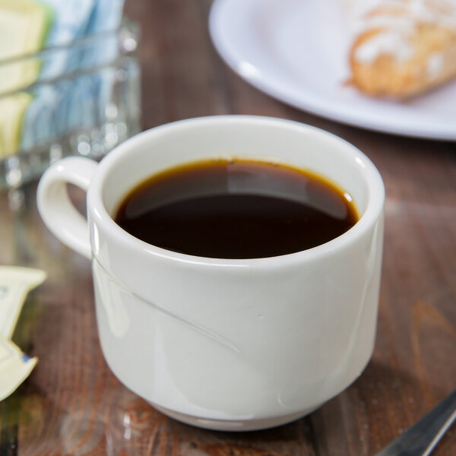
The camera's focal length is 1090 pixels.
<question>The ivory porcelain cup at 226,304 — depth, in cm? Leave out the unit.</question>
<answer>28.1</answer>
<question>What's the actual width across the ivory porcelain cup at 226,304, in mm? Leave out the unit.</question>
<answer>86</answer>
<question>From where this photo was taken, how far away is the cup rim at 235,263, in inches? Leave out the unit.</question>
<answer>10.9</answer>
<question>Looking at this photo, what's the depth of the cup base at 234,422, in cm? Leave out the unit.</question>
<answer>30.5</answer>
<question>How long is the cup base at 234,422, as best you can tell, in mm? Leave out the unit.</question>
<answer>48</answer>
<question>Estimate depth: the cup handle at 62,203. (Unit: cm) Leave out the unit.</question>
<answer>35.1</answer>
